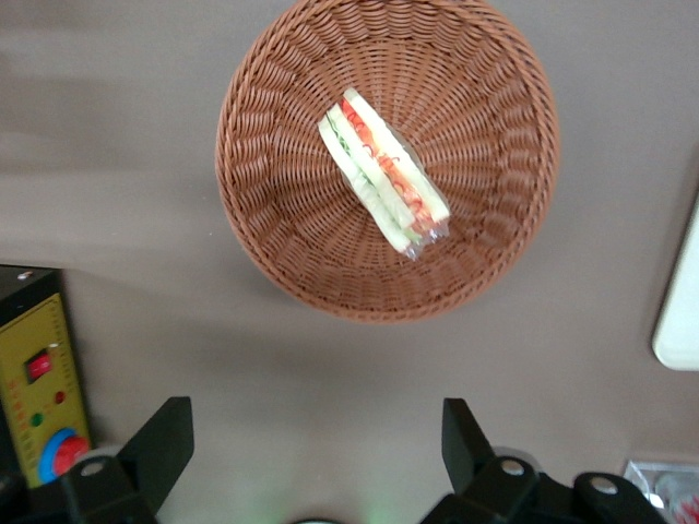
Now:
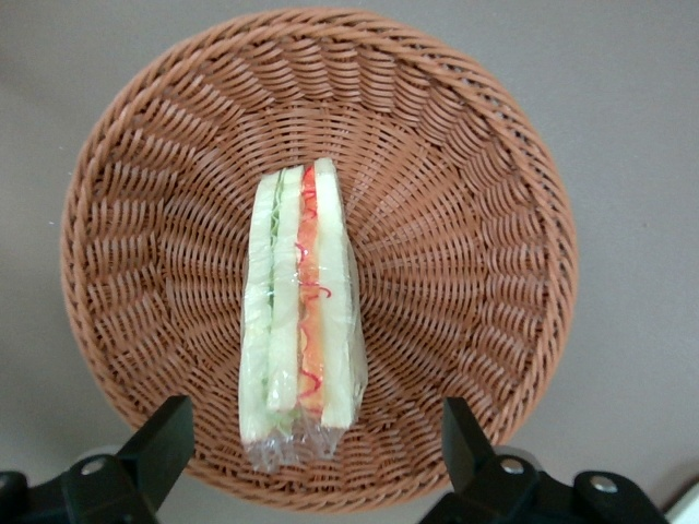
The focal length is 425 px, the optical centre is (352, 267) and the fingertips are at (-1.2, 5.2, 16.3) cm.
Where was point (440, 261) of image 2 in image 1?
[462, 134]
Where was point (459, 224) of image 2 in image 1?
[470, 106]
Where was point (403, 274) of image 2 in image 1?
[438, 149]
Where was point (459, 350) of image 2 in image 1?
[489, 195]
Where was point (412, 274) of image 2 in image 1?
[444, 148]
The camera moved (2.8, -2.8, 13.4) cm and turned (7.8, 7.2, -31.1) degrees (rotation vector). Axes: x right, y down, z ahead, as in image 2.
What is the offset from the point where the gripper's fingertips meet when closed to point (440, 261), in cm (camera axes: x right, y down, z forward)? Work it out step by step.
Same point in image 1: (462, 134)
Lens distortion: small
Without the rotation = (462, 134) rotated by (-7.8, -7.2, 31.1) degrees = (442, 253)
Disparity in y = 253 − 261 = -8 px, too small to triangulate
Estimated depth ≈ 27.3 cm
Right of the camera = (x − centre x) × depth / focal length = (440 − 352) × 27.3 / 425 = 5.7 cm
Down from the camera = (y − centre y) × depth / focal length = (261 − 267) × 27.3 / 425 = -0.4 cm
Offset = (right, down, depth) − fingertips = (5.7, -0.4, 27.3) − (-1.2, 5.2, 16.3) = (6.9, -5.6, 11.0) cm
Between the fingers? no
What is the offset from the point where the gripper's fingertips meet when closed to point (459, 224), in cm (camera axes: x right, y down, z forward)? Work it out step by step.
Same point in image 1: (470, 106)
Lens distortion: too large to triangulate
Estimated depth ≈ 26.9 cm
Right of the camera = (x − centre x) × depth / focal length = (459 − 352) × 26.9 / 425 = 6.8 cm
Down from the camera = (y − centre y) × depth / focal length = (224 − 267) × 26.9 / 425 = -2.7 cm
Offset = (right, down, depth) − fingertips = (6.8, -2.7, 26.9) − (-1.2, 5.2, 16.3) = (8.0, -7.9, 10.6) cm
Between the fingers? no
